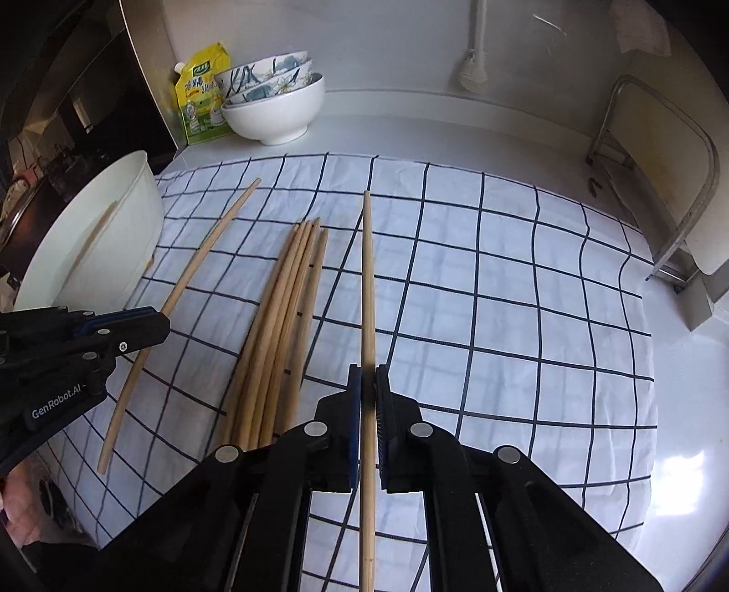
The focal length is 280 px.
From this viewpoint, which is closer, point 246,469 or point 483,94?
point 246,469

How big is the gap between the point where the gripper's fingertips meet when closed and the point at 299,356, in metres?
0.05

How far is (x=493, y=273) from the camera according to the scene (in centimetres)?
18.3

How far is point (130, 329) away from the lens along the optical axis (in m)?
0.11

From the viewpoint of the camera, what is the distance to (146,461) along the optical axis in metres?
0.13

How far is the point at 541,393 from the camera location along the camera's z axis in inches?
5.51

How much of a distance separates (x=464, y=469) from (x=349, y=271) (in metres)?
0.15

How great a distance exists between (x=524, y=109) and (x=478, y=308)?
31.3 cm

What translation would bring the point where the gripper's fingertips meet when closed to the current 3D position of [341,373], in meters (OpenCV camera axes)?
(-0.015, 0.000, 0.029)

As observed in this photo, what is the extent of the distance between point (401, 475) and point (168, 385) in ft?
0.58

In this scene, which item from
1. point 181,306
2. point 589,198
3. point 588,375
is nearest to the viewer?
point 588,375

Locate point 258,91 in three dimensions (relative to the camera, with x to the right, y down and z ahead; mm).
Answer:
(-114, -234, 214)

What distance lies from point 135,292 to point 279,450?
250 millimetres

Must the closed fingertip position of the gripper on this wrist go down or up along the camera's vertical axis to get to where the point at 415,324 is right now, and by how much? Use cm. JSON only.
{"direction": "up", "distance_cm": 2.8}

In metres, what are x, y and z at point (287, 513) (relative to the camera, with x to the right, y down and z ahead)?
(-0.017, 0.044, 0.048)

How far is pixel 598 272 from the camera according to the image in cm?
17.3

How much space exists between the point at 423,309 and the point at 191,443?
0.17m

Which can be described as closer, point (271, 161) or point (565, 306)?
point (565, 306)

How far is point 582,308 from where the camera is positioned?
162 mm

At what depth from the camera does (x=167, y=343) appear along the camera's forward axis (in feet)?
0.57

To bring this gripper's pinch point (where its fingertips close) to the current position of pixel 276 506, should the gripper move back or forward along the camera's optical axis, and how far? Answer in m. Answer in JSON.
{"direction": "back", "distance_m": 0.080}

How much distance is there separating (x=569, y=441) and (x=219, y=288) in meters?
0.27

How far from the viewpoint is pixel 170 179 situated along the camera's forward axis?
0.29 metres

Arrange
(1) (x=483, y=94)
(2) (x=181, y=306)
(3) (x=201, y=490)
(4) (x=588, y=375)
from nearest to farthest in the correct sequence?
(3) (x=201, y=490) < (4) (x=588, y=375) < (2) (x=181, y=306) < (1) (x=483, y=94)

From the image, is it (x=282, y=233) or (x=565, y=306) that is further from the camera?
(x=282, y=233)

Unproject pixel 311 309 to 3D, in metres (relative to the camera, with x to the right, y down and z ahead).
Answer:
(-0.034, -0.001, 0.177)

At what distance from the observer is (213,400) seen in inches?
6.04
